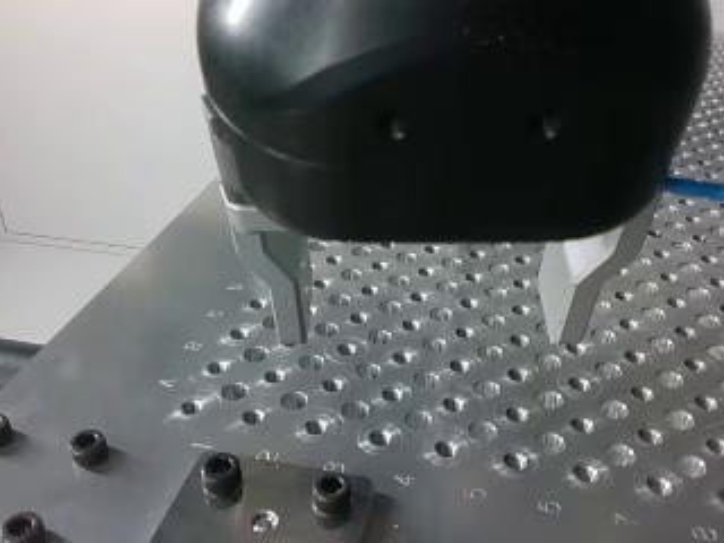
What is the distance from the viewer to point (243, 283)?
27.8cm

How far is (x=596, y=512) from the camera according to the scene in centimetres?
18.2

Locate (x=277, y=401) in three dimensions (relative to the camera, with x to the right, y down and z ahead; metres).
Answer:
(-0.027, 0.041, 0.218)

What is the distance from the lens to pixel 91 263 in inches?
61.75

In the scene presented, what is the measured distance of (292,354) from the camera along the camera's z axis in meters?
0.24

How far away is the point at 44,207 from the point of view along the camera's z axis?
1.60 m

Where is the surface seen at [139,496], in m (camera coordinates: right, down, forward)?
(-0.060, 0.061, 0.185)

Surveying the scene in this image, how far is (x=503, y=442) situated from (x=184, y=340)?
0.381 ft

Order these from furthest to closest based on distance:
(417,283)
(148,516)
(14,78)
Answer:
1. (14,78)
2. (417,283)
3. (148,516)

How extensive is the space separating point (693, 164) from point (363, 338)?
25.9 centimetres

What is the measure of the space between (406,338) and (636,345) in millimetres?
84

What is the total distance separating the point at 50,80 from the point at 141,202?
29.5cm

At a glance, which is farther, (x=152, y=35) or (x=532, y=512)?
(x=152, y=35)

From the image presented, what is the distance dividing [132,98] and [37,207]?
398 mm

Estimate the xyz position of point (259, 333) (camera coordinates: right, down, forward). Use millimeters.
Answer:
(-37, 23, 249)

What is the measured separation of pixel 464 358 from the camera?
239mm

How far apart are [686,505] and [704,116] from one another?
1.195 feet

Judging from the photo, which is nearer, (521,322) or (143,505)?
(143,505)

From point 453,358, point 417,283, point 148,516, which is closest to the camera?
point 148,516

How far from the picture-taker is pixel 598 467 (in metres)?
0.20

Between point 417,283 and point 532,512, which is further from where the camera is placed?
point 417,283

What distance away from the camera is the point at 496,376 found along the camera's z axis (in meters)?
0.23

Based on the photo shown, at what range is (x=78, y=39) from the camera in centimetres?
135.9
